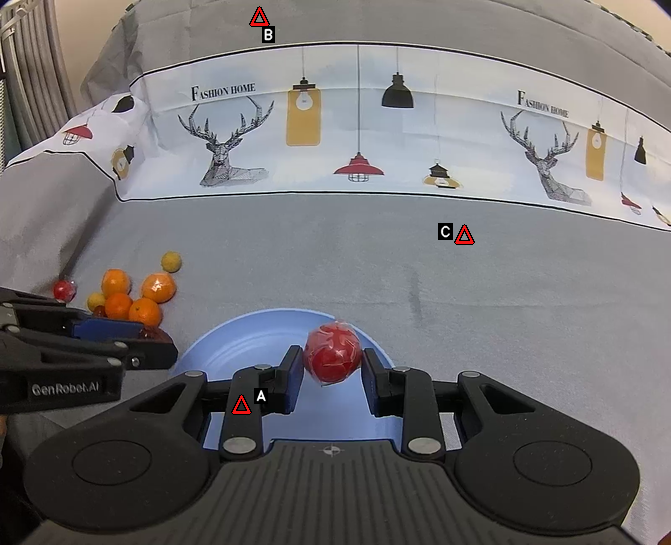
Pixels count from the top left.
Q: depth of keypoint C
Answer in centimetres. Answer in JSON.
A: {"value_cm": 38.9}
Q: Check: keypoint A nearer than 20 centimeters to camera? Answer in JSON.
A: {"value": true}
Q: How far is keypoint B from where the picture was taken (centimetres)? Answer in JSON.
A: {"value_cm": 41.1}
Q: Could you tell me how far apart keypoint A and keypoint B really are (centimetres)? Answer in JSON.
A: {"value_cm": 62.3}
